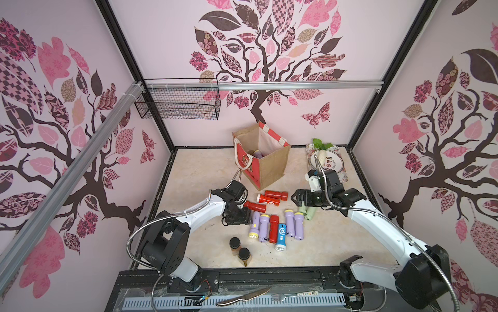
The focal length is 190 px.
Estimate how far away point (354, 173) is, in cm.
110.6
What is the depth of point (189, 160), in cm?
116.2
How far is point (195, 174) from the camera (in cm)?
109.9
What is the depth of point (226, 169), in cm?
113.0
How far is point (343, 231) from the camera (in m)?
0.886
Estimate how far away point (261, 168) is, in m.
0.887
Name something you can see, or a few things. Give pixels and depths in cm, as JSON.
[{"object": "purple flashlight yellow ring", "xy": [264, 218], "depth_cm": 88.4}, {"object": "purple flashlight right outer", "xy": [299, 216], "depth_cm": 89.0}, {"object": "red flashlight upright row", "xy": [274, 220], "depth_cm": 88.6}, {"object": "red flashlight silver head", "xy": [261, 198], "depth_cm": 94.8}, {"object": "purple flashlight right inner", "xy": [290, 222], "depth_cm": 87.7}, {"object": "blue flashlight", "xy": [281, 245], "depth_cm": 80.6}]
